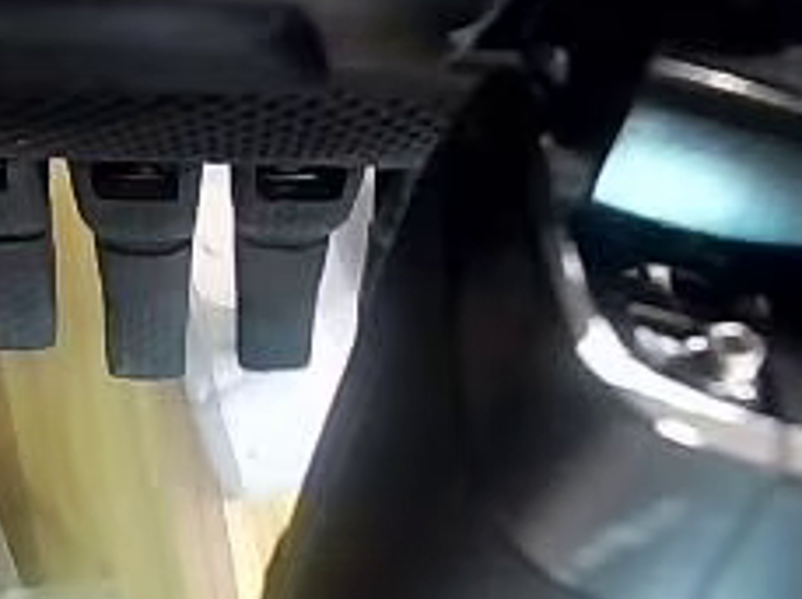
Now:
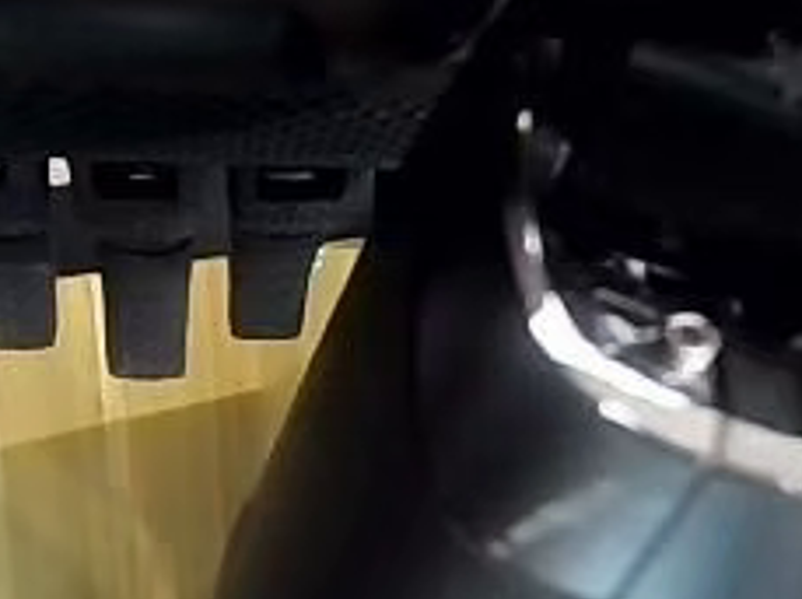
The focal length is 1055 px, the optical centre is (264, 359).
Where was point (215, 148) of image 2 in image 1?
on the gripper
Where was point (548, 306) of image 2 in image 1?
moved
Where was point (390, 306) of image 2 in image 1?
on the gripper
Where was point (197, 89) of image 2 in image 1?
on the gripper
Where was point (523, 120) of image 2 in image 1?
on the gripper
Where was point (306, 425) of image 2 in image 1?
on the gripper
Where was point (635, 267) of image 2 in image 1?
on the gripper
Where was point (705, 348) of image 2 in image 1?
on the gripper
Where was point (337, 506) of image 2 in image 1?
on the gripper
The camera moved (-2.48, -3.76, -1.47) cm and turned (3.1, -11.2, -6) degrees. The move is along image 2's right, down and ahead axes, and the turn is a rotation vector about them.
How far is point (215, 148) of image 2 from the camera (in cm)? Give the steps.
In image 1: it moves with the camera, so can't triangulate
Estimated depth ≈ 8.6 cm
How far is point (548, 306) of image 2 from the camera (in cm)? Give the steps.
In image 1: it moved, so can't triangulate
Estimated depth ≈ 5.3 cm
